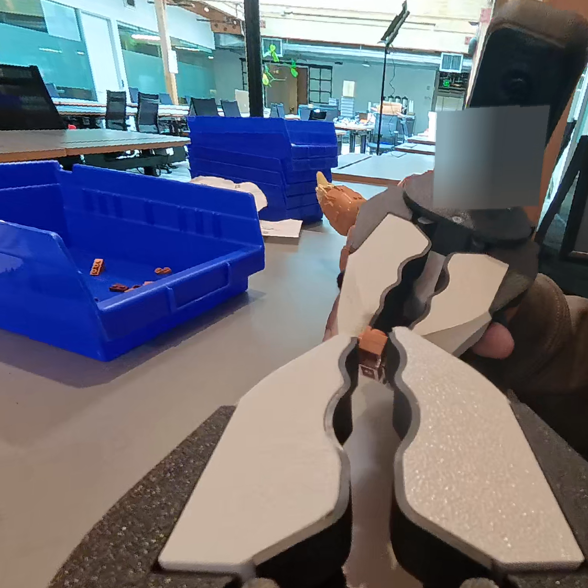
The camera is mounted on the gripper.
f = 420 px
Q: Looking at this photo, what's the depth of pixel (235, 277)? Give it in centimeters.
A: 45.4
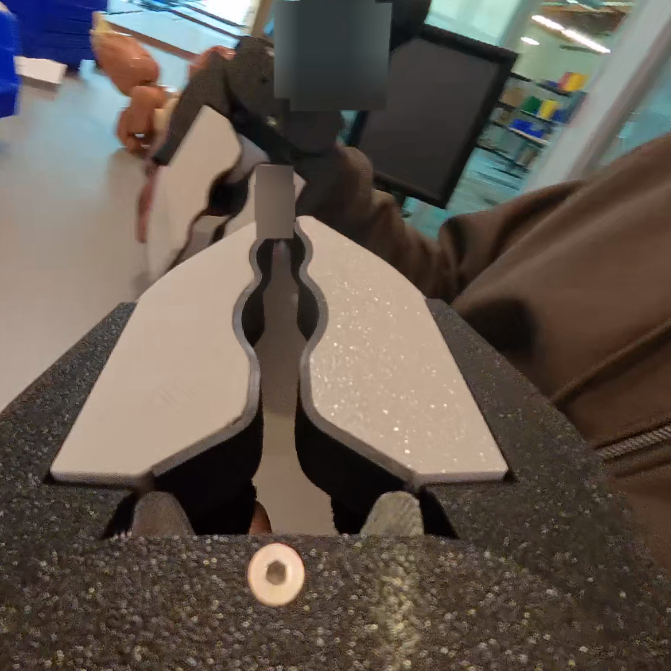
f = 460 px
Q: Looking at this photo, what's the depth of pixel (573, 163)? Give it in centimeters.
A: 212.2
